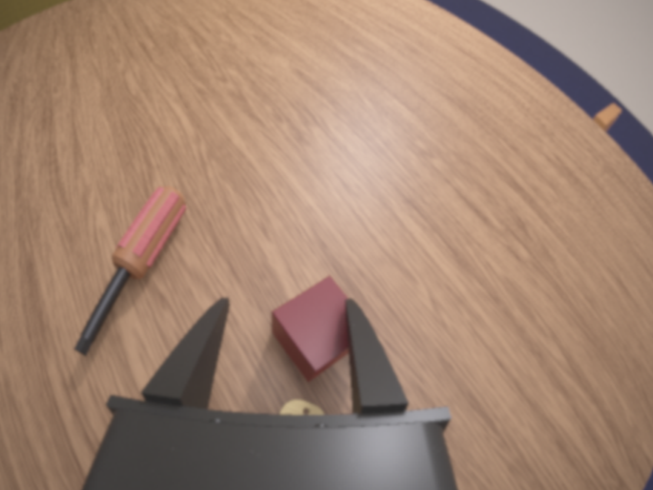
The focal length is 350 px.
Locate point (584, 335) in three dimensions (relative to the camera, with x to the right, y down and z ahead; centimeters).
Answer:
(22.1, 7.9, 23.1)

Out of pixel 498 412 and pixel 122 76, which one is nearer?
pixel 498 412

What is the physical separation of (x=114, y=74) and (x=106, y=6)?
1.020ft

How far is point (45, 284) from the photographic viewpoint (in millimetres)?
188

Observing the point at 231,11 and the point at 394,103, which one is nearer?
the point at 394,103

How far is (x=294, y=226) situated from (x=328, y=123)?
12.3 cm

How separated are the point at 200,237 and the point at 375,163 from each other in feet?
0.520

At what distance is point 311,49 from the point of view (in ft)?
1.273

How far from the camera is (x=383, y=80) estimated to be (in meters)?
0.370

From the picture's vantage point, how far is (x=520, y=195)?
0.303 metres

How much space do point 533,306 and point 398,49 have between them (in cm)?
37.8

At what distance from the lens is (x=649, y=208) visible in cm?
35.4

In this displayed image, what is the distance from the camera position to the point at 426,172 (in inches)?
11.63

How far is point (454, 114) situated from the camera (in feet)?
1.168

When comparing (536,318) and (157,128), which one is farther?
(157,128)

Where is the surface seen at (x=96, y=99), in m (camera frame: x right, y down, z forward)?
(-0.251, -0.159, 0.295)

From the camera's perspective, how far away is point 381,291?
0.750 feet
